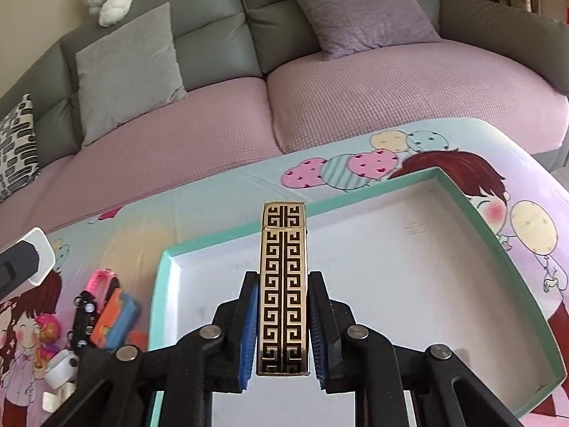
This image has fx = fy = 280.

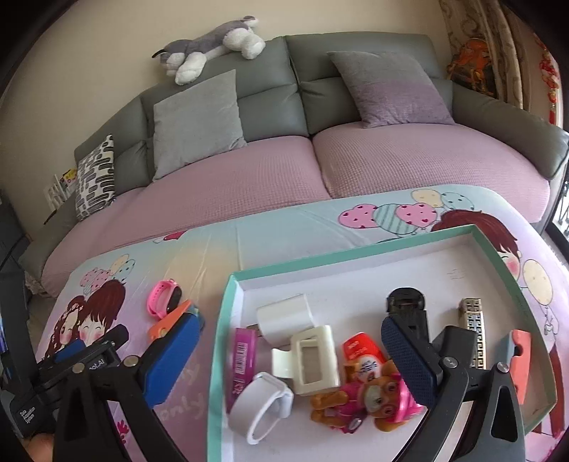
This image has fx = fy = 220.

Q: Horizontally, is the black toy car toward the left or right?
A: right
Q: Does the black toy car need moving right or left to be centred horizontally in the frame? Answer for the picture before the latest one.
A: right
